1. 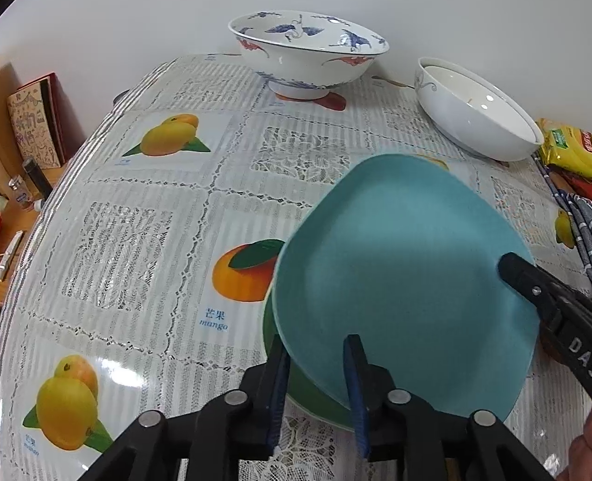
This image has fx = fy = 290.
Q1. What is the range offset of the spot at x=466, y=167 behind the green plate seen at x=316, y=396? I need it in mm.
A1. 160

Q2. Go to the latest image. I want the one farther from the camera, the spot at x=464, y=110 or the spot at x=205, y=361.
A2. spot at x=464, y=110

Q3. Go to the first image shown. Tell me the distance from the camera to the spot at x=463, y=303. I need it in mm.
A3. 136

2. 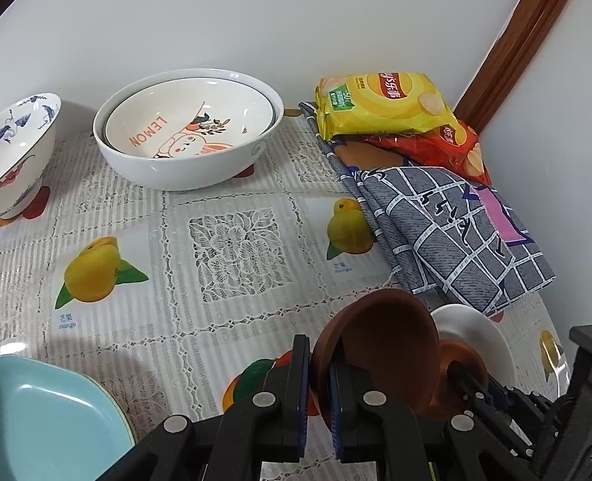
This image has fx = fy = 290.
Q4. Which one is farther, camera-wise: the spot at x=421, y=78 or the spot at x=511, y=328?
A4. spot at x=421, y=78

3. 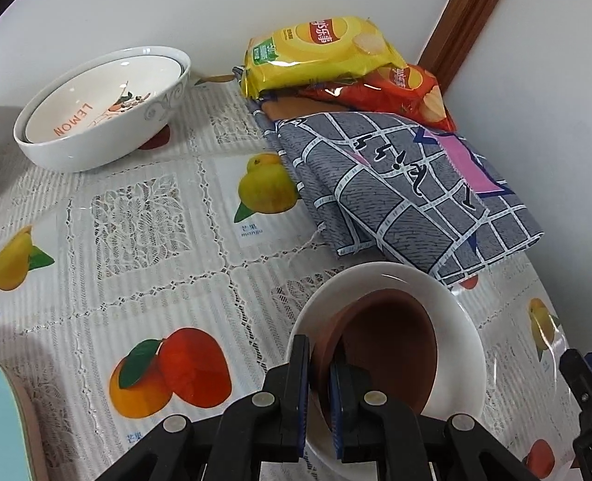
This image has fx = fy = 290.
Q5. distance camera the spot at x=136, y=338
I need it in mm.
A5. 157

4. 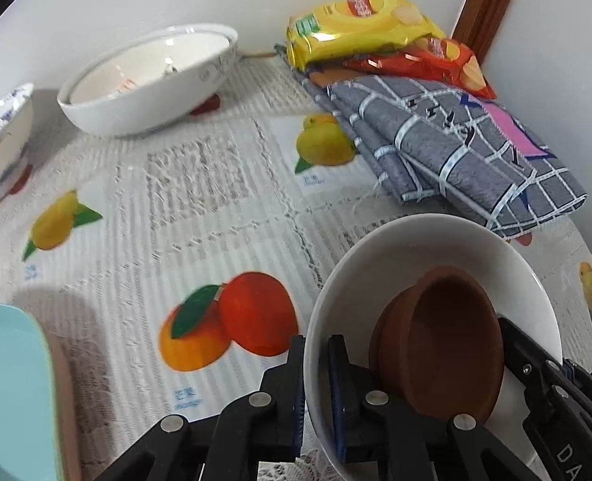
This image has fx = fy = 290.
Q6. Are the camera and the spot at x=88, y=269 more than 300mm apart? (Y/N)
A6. N

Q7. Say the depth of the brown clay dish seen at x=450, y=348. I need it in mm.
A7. 106

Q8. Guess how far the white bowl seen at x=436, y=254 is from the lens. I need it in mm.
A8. 120

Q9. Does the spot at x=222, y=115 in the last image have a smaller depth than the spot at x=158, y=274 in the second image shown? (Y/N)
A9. N

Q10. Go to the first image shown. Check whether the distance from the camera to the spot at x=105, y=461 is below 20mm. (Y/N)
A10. N

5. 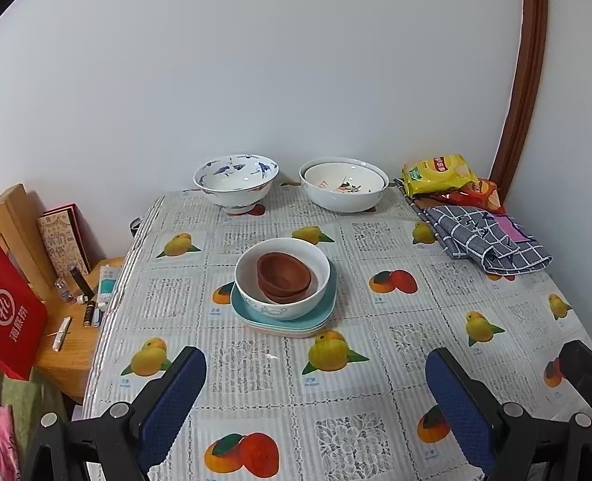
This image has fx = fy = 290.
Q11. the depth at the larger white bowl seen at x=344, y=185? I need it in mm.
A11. 675

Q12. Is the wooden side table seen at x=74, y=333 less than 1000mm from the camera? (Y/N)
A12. Y

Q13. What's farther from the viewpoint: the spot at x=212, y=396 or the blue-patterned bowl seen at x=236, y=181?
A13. blue-patterned bowl seen at x=236, y=181

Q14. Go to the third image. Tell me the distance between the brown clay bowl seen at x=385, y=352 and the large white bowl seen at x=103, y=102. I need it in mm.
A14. 381

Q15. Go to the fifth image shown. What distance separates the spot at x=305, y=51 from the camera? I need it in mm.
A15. 533

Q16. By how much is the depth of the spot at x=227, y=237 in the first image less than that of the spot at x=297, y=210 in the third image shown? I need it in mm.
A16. 52

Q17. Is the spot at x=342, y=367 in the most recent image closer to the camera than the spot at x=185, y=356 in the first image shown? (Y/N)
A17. N

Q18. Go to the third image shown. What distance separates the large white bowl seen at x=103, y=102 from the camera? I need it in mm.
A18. 258

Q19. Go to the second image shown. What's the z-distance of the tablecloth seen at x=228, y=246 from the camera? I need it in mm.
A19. 241

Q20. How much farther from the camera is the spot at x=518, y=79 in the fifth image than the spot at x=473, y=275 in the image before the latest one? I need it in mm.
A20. 413

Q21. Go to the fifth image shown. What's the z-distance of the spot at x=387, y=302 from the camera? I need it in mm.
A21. 413

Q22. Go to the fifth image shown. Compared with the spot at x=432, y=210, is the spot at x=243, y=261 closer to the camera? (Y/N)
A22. Y

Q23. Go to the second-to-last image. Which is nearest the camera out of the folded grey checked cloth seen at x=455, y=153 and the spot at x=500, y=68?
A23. folded grey checked cloth seen at x=455, y=153

